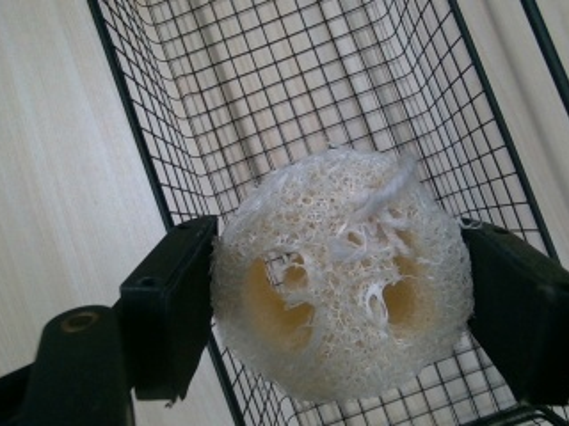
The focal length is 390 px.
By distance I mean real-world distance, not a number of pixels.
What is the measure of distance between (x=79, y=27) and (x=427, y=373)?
31.4 centimetres

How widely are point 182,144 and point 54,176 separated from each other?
87mm

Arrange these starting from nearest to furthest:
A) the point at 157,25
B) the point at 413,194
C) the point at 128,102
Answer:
1. the point at 413,194
2. the point at 128,102
3. the point at 157,25

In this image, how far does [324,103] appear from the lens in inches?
9.50

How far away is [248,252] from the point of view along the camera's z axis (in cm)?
7.6

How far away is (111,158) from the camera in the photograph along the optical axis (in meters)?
0.252

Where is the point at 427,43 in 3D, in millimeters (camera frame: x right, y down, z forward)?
(88, -104, 233)

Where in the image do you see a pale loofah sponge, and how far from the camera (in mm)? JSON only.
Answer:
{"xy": [340, 295], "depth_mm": 75}

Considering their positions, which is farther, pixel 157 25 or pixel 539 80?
pixel 157 25

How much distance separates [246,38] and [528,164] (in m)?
0.193

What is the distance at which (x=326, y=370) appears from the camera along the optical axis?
0.253ft

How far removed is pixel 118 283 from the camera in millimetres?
249

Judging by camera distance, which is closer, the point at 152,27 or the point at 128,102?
the point at 128,102

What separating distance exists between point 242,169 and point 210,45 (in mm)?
83

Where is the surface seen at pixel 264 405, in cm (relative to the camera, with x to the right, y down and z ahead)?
(-1.2, 11.9, 23.9)

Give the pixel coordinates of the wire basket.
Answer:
(296, 107)

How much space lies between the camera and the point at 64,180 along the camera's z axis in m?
0.254

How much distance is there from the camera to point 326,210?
0.234 feet

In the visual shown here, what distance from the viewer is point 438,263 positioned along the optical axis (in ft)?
0.240
